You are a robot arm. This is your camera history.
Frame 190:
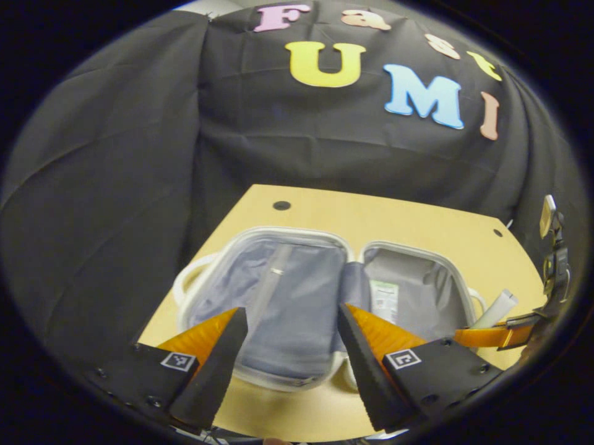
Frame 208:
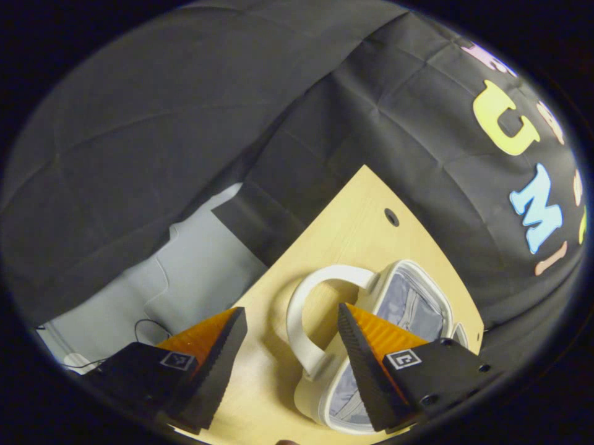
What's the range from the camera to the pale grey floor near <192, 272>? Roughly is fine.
About 89 cm.
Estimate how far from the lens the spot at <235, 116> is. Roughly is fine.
About 61 cm.
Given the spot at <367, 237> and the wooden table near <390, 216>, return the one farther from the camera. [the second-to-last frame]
The wooden table near <390, 216>.
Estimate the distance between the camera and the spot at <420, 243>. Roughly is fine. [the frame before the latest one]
About 55 cm.
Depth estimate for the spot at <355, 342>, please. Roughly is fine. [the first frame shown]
About 9 cm.
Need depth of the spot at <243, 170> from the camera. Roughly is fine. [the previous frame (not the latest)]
About 105 cm.
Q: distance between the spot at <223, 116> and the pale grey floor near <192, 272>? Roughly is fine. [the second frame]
About 83 cm.
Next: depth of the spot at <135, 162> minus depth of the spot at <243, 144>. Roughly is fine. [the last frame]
About -40 cm.
